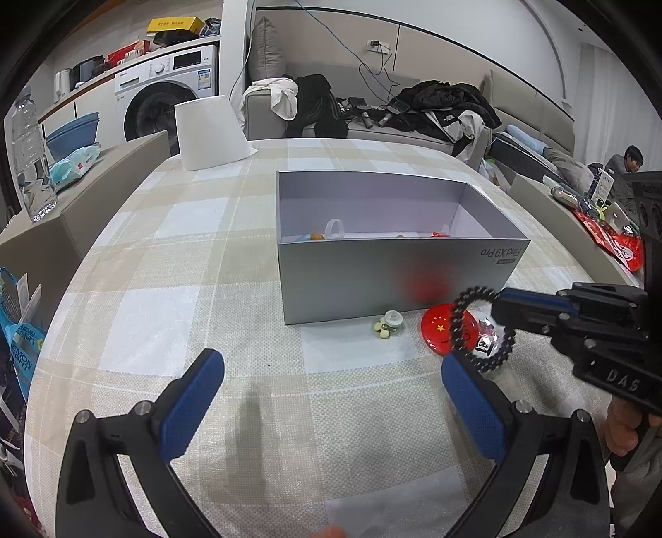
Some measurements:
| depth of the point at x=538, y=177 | 125 cm |
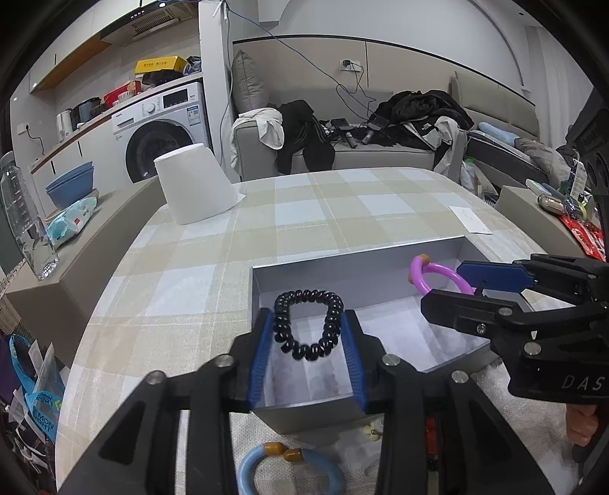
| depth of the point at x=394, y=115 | 115 cm |
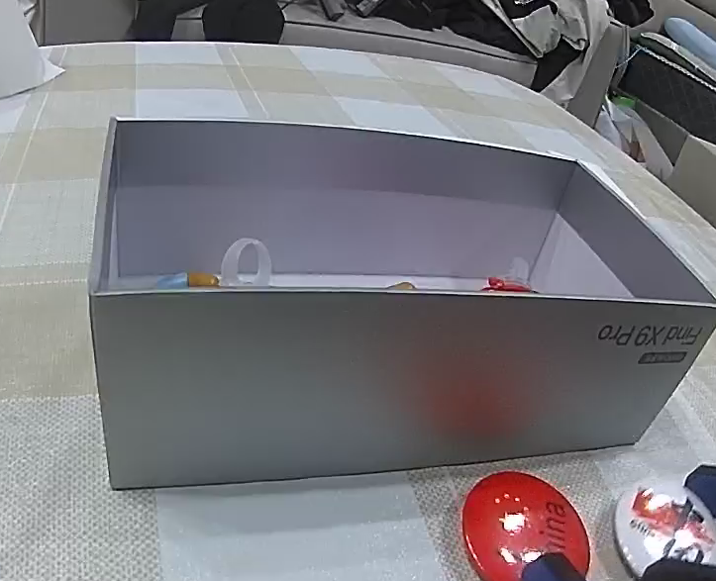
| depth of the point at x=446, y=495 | 17 cm |
